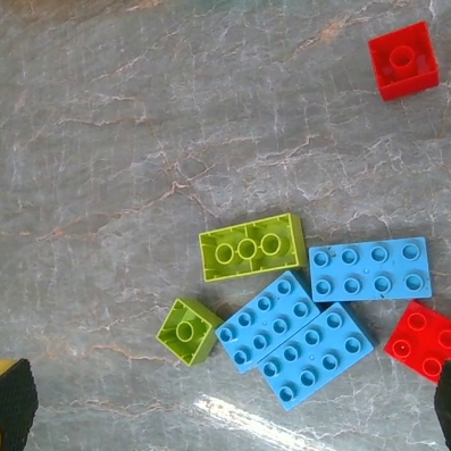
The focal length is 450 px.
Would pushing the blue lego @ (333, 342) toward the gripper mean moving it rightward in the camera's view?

no

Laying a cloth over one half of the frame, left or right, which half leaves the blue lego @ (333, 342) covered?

right

